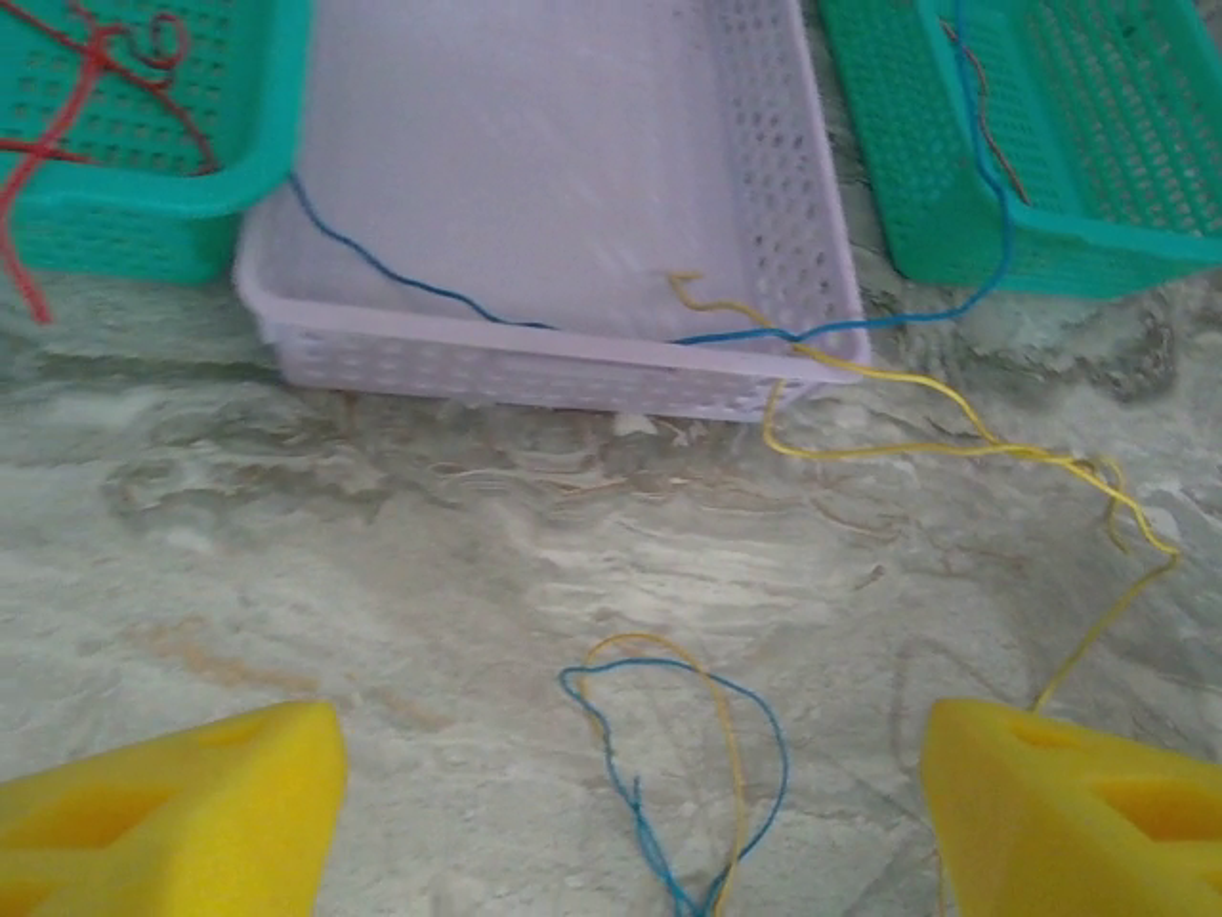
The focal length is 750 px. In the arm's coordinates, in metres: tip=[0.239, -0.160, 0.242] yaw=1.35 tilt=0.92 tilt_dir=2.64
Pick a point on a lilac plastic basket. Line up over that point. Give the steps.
Lilac plastic basket: at (537, 157)
Going straight down, the gripper lands at: (431, 777)
Error right in the picture ≈ 0.022 m
Error up in the picture ≈ 0.313 m
Picture right, in the arm's axes = (cos(yaw), sin(yaw)) = (cos(1.35), sin(1.35)) = (0.219, 0.976)
Picture up, in the arm's axes = (-sin(yaw), cos(yaw)) = (-0.976, 0.219)
Move = error right * picture right + error up * picture up = 0.022 * (0.219, 0.976) + 0.313 * (-0.976, 0.219) = (-0.301, 0.090) m
Target = tip + move = (0.239, -0.160) + (-0.301, 0.090) = (-0.062, -0.070) m
Distance to move = sqrt((-0.301)^2 + 0.090^2) = 0.314 m
Already lined up (within 0.02 m)? 0.314 >= 0.02, so no
